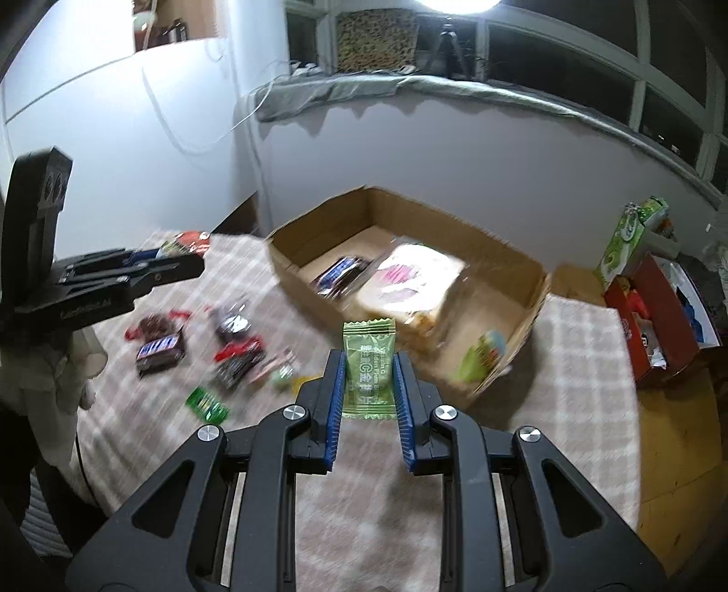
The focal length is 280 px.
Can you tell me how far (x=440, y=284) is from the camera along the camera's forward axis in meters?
0.26

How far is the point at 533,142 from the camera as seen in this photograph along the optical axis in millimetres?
499

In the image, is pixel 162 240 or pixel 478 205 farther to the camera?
pixel 478 205

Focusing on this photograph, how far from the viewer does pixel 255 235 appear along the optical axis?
35.23 inches

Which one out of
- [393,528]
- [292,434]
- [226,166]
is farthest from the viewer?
[226,166]

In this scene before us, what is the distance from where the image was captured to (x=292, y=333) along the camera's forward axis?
0.895 feet

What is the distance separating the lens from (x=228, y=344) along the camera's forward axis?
0.25m

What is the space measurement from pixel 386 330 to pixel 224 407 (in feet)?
0.60

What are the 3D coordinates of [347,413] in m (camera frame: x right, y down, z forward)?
(-0.008, 0.056, 0.116)

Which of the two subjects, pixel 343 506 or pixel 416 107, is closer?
pixel 343 506

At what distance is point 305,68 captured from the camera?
76.2 centimetres

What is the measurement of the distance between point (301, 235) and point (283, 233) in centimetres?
2.6

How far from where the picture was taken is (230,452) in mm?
62

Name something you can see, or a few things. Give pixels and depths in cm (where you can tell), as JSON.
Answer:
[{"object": "green carton", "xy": [628, 237]}, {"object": "pink bread pack", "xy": [410, 278], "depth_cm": 26.0}, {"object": "red box", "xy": [655, 319]}, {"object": "light green candy packet", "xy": [367, 369], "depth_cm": 11.7}, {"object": "small green snack", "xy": [482, 360], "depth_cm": 21.4}, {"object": "dark chocolate bar", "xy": [339, 273], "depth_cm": 28.9}]

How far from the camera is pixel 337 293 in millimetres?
280

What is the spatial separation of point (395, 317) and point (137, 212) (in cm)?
55.5

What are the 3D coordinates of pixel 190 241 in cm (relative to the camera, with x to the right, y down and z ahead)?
(-12.9, -3.4, 17.7)

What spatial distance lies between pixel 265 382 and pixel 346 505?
5.10 inches
